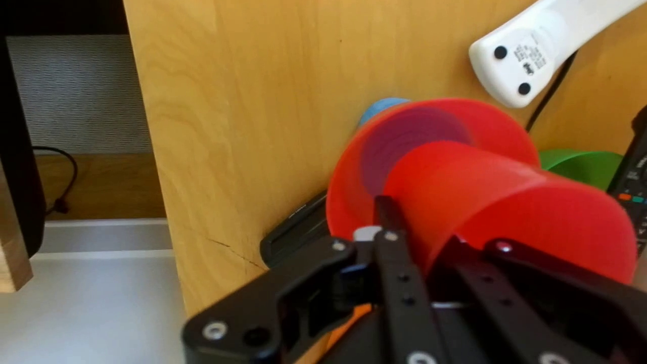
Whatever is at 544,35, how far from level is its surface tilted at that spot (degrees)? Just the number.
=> 18
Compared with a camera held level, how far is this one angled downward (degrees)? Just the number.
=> 66
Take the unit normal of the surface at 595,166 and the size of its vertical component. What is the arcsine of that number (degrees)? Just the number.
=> 37
